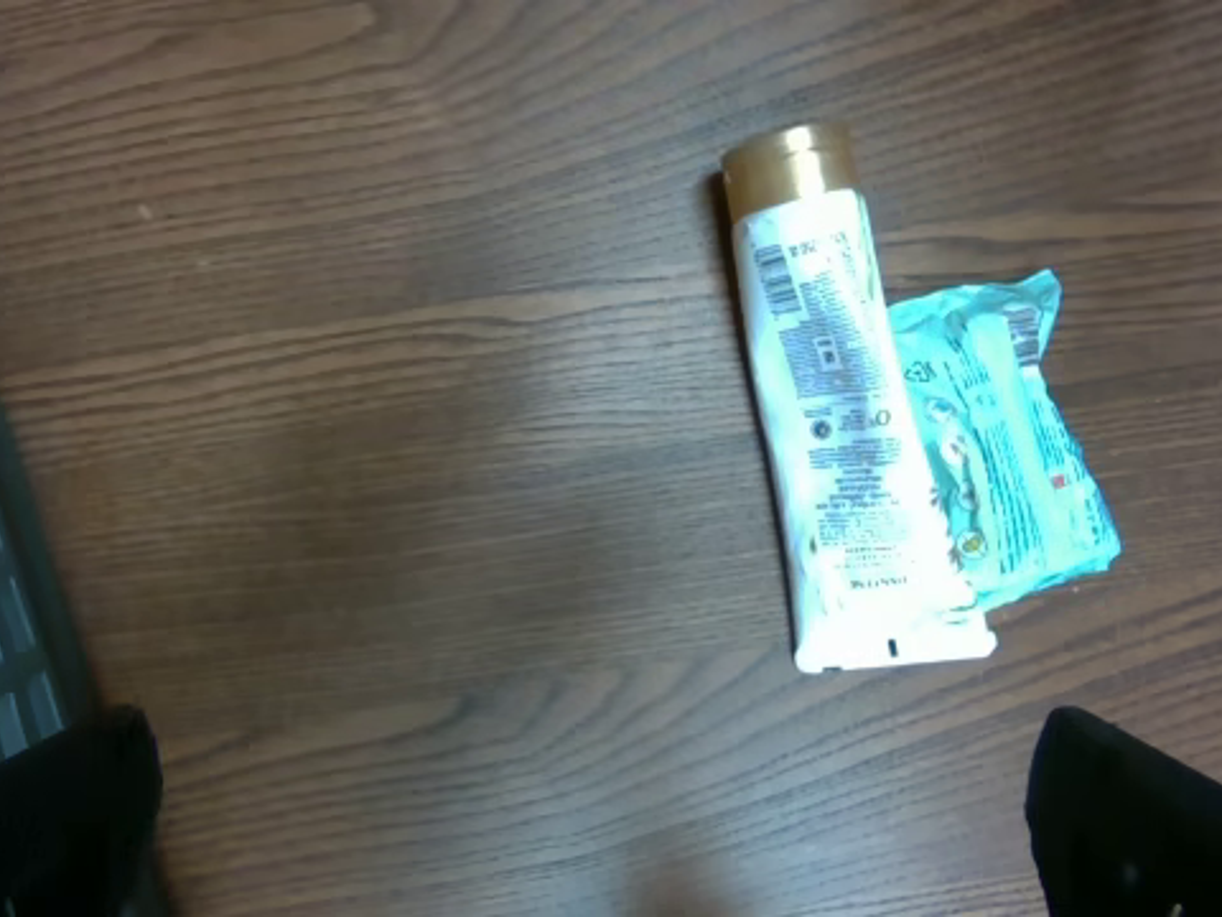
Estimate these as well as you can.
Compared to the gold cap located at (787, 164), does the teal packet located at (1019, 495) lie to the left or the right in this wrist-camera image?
right
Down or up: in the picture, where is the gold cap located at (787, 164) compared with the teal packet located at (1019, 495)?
up
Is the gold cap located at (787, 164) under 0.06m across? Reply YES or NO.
YES
